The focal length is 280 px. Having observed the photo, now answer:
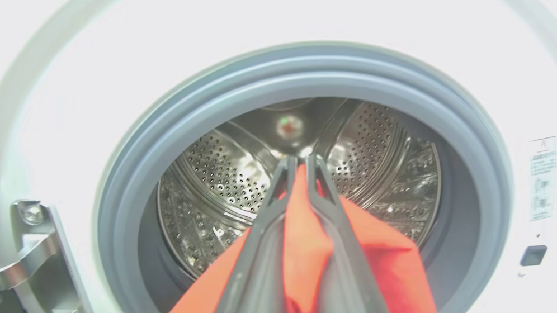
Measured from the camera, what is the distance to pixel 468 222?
0.788 feet

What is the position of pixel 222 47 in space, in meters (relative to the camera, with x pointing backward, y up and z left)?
(-0.178, 0.070, 0.036)

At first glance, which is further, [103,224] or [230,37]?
[103,224]

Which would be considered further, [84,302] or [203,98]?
[84,302]

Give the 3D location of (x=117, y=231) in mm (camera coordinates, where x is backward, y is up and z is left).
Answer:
(-228, -58, 125)

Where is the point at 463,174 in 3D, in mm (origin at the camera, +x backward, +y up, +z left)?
(-217, -16, -155)

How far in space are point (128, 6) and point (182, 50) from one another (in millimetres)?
36

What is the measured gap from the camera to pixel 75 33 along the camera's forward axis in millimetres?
165

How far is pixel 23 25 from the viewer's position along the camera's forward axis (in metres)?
0.159

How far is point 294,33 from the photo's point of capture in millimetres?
174

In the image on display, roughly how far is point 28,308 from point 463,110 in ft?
1.138

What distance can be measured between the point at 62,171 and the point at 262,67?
162mm

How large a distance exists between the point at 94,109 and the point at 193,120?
0.215 ft

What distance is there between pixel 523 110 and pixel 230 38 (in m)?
0.221

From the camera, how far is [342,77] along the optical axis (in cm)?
18.1

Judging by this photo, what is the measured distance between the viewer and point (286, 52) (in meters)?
0.179

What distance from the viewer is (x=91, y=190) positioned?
0.218 meters

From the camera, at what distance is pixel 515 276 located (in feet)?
0.835

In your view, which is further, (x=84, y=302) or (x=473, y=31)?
(x=84, y=302)

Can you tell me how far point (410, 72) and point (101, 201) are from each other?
24.6cm

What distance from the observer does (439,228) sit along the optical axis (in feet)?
0.948
